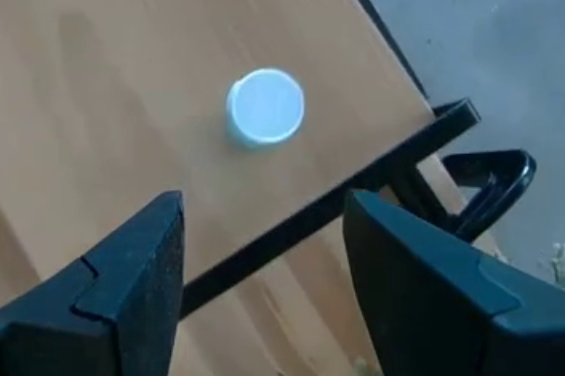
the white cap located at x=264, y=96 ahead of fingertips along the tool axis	80 mm
